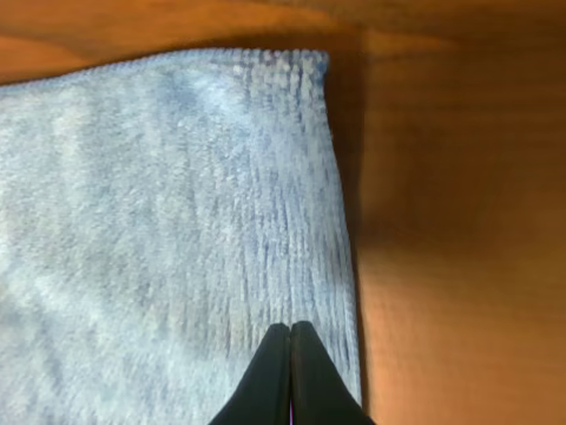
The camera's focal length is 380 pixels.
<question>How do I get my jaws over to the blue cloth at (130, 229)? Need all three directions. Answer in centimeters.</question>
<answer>The blue cloth is 5 centimetres left, 1 centimetre up and 4 centimetres forward.</answer>
